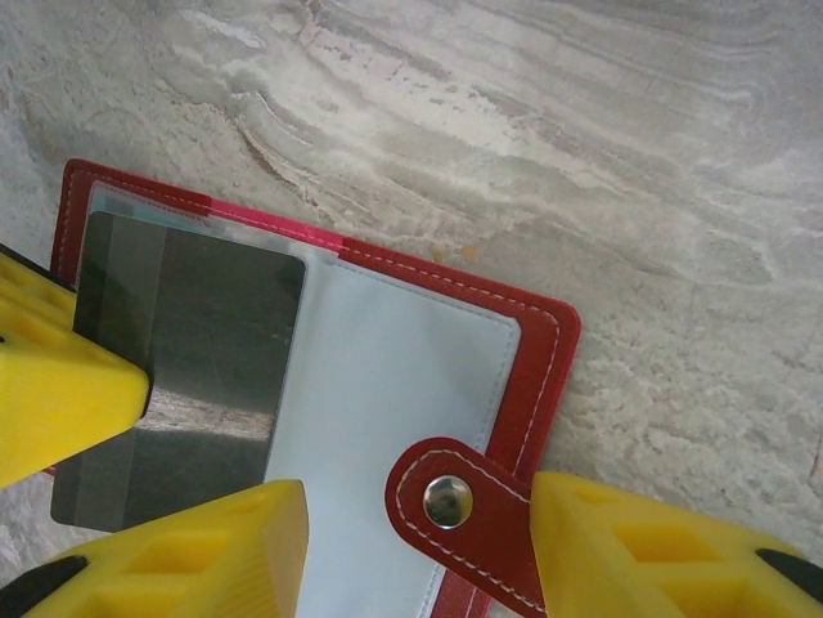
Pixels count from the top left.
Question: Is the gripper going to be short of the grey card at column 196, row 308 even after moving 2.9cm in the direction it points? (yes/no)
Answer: Yes.

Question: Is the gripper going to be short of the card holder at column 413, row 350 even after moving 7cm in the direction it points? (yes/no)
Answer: No.

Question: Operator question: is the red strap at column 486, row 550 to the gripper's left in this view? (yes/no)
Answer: No.

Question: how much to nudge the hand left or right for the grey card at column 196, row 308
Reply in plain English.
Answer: The side offset from the fingertips to the grey card at column 196, row 308 works out to 2.2in to the left.

